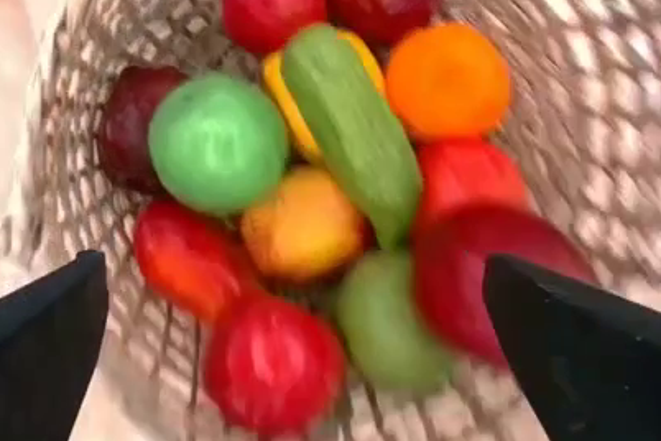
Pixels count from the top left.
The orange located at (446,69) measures 0.068 m across.
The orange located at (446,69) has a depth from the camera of 0.309 m.
